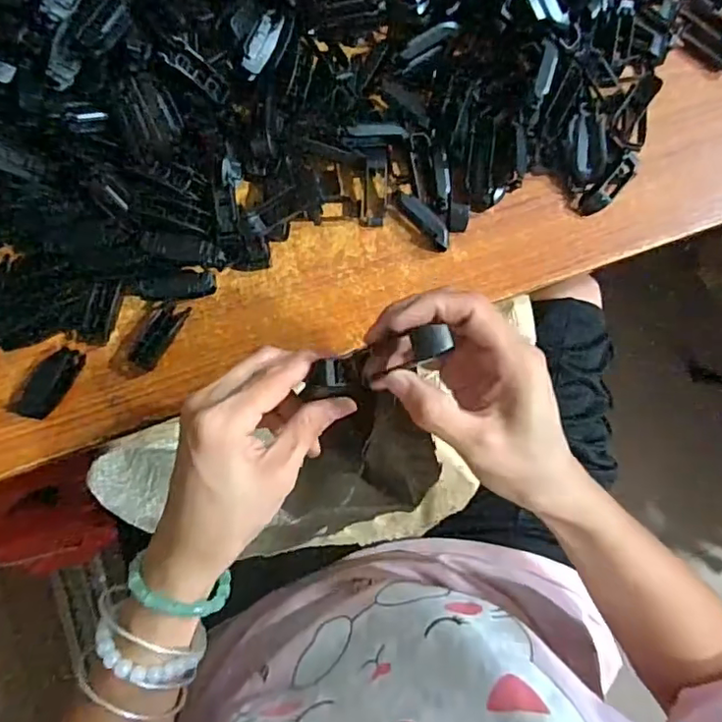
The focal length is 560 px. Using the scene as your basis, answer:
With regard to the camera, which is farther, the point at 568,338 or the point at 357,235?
the point at 568,338

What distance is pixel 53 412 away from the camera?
0.386 meters

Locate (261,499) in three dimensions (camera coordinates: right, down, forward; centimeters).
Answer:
(-4.7, 6.5, 28.5)

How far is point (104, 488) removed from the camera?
445 millimetres

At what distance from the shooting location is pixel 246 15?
35.5cm

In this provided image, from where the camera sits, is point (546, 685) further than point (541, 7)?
No

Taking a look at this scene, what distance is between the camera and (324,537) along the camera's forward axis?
39.9 centimetres

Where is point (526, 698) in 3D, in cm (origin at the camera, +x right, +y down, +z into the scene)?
(7.2, 14.3, 25.2)

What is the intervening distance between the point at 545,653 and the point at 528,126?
319mm

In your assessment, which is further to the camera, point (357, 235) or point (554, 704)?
point (357, 235)

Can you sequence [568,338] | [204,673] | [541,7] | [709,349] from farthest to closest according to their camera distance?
[709,349]
[568,338]
[204,673]
[541,7]

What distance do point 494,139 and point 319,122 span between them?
0.409 feet

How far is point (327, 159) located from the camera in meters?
0.391

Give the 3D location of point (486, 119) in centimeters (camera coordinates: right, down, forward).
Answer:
(9.0, -17.2, 37.5)

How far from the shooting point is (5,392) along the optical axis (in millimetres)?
386

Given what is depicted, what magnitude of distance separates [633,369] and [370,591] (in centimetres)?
87.1

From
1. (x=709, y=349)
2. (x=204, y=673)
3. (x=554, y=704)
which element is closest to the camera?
(x=554, y=704)

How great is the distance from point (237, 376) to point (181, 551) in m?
0.085

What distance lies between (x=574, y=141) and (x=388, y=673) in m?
0.359

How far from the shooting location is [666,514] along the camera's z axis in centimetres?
105.3

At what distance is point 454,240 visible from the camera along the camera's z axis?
398 millimetres

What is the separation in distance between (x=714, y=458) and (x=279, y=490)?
945 millimetres

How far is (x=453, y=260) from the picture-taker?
0.396 metres
